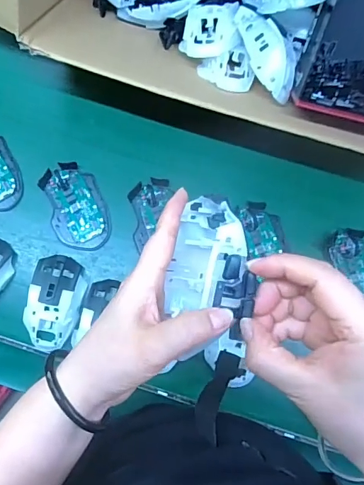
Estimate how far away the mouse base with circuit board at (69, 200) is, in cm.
54.7
